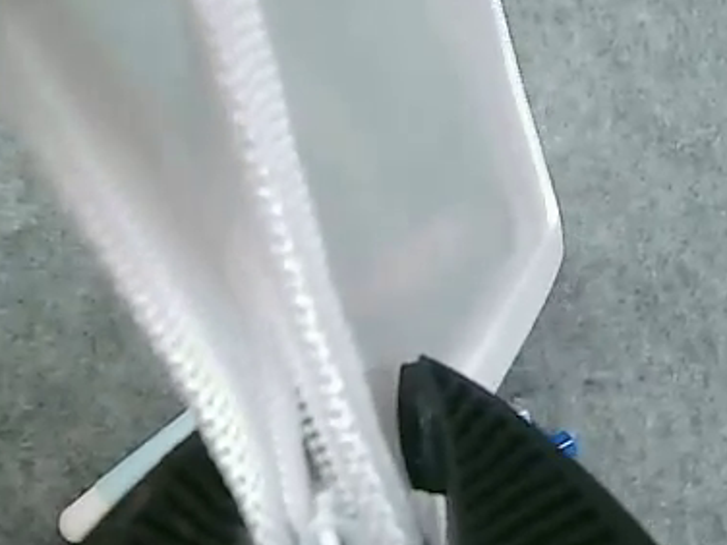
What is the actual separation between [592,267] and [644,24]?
0.085 m

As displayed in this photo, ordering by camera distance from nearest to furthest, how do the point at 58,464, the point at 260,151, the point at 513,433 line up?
the point at 260,151 → the point at 513,433 → the point at 58,464

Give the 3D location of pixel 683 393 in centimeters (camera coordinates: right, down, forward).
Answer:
(11.0, 4.2, 29.6)

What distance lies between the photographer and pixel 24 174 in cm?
24.6

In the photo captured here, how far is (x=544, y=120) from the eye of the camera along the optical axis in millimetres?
284

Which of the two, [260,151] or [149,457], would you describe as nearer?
[260,151]

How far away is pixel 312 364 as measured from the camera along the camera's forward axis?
0.323 ft

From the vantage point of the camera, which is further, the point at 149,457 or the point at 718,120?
the point at 718,120

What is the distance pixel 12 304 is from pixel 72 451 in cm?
4.3

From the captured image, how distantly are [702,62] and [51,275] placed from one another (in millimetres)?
221

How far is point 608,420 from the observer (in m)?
0.289

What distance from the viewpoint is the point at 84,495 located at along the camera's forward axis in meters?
0.247

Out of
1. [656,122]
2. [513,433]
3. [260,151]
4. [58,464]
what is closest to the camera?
[260,151]

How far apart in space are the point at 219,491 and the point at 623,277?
21.7cm

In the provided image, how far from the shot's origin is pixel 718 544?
300mm

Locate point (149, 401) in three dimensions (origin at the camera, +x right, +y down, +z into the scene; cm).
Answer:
(-6.0, 3.6, 25.4)

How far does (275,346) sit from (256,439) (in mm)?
10

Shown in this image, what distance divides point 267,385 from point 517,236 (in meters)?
0.182

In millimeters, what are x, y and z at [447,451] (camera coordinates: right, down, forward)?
(11, 23, 111)

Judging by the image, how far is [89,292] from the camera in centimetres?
25.0

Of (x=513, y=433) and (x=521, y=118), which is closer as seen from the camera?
(x=513, y=433)

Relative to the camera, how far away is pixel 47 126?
8.7 cm

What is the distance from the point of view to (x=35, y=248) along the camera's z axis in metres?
0.247
